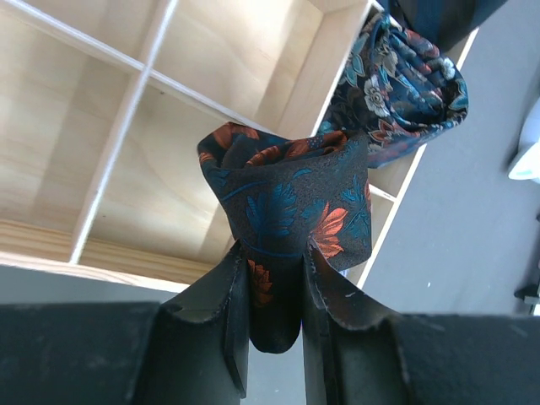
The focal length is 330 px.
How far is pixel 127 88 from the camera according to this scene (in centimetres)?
19.4

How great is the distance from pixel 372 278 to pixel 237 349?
31.3 centimetres

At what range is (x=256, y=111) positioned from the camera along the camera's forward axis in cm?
24.6

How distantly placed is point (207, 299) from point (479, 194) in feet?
1.514

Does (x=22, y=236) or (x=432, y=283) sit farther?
(x=432, y=283)

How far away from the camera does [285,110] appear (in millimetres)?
254

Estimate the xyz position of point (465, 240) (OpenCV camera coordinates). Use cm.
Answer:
(26.3, 5.1, 45.0)

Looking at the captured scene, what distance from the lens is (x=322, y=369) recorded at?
6.9cm

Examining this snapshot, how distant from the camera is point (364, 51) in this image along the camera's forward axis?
20.5 cm

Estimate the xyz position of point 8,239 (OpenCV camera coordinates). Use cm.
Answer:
(-13.7, 1.9, 16.8)

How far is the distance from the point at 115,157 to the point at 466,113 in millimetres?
244

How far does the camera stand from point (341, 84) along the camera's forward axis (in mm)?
225

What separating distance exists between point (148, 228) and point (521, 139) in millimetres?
481

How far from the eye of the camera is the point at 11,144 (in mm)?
180

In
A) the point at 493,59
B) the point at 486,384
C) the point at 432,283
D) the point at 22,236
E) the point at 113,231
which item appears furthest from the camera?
the point at 432,283

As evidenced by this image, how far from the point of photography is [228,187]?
10.7 cm

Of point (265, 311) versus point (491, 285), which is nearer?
point (265, 311)

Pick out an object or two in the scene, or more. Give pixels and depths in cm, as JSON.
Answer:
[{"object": "roll", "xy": [287, 202], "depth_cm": 11.0}]
